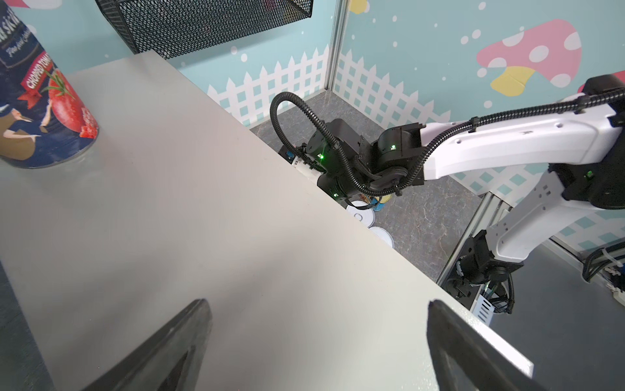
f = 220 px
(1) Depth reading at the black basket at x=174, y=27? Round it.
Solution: About 13 inches.
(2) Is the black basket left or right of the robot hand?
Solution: Left.
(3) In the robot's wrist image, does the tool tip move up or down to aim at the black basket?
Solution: Up.
